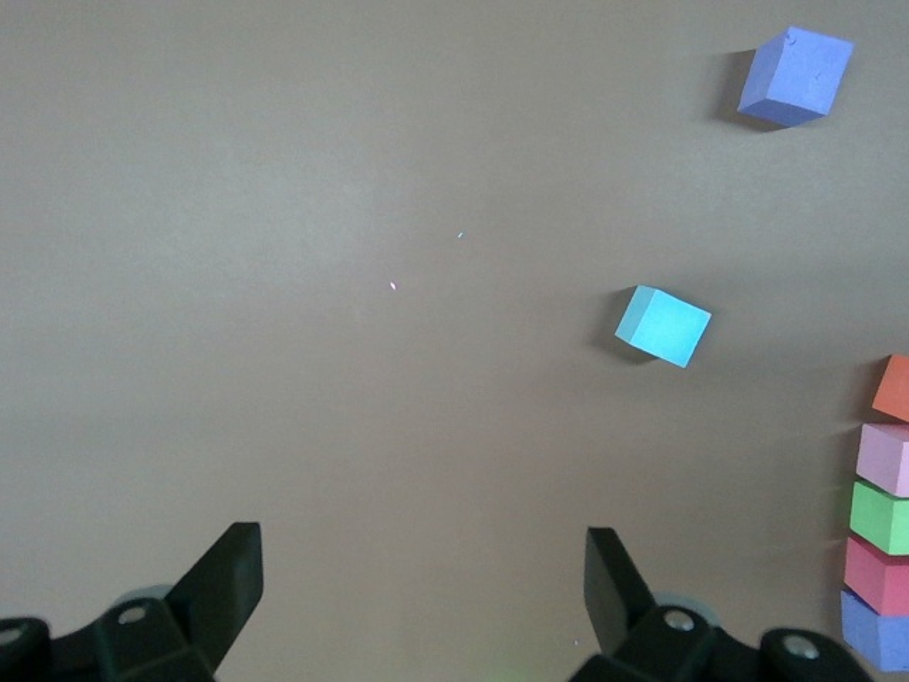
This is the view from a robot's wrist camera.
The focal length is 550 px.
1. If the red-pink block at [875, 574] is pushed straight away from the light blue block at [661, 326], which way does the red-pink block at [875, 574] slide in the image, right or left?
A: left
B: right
B
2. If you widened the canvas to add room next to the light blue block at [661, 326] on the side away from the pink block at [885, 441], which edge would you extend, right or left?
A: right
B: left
B
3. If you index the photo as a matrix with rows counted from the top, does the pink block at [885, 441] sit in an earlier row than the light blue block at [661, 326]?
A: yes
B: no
B
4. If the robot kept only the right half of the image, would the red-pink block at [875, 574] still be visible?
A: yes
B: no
A
